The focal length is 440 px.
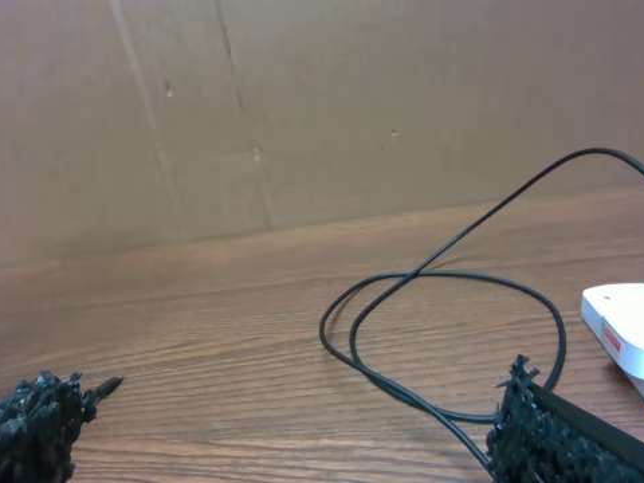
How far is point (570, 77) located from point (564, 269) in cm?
24.8

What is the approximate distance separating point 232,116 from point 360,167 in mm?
189

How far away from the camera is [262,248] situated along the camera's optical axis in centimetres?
60.2

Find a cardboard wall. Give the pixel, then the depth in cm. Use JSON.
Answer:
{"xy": [270, 122], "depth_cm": 59.1}

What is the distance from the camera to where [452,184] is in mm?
601

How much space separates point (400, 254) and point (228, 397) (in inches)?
10.33

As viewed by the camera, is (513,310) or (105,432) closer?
(105,432)

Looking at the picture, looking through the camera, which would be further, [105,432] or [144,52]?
[144,52]

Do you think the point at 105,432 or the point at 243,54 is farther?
the point at 243,54

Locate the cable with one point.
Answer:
[456, 275]

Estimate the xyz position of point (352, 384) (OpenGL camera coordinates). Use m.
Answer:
(0.023, -0.114, -0.349)

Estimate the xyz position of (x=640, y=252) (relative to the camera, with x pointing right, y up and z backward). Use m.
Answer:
(0.308, -0.011, -0.441)

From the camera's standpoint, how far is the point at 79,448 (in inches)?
13.14

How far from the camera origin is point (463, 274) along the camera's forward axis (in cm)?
46.0

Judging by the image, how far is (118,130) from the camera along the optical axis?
2.022ft

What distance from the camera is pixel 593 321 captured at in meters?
0.347

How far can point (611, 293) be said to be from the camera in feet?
1.170

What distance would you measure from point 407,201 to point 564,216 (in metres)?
0.189

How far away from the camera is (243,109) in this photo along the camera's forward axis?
586 millimetres
